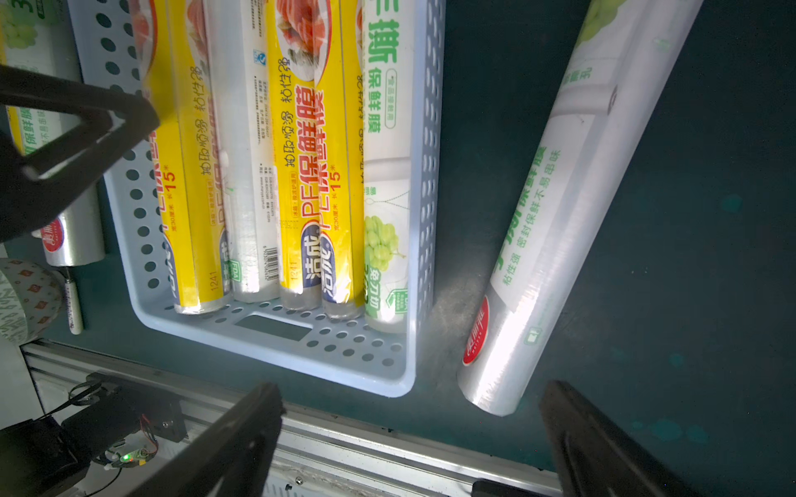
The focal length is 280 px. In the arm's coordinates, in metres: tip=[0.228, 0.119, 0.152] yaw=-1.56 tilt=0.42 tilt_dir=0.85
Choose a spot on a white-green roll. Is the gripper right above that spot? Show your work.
White-green roll: at (560, 215)
Going straight down, the gripper lands at: (465, 278)
Error right in the image ≈ 0.056 m
Error up in the image ≈ 0.054 m
Image right, in the arm's axes = (cos(yaw), sin(yaw)) = (cos(-1.56), sin(-1.56)) = (0.011, -1.000)
Image up, in the arm's axes = (-sin(yaw), cos(yaw)) = (1.000, 0.011)
Move = error right * image right + error up * image up = 0.056 * (0.011, -1.000) + 0.054 * (1.000, 0.011) = (0.055, -0.055) m
New position = tip + move = (0.228, 0.119) + (0.055, -0.055) = (0.283, 0.064) m
Length of the move = sqrt(0.055^2 + (-0.055)^2) = 0.078 m
Lined up (within 0.02 m)? 0.078 >= 0.02, so no
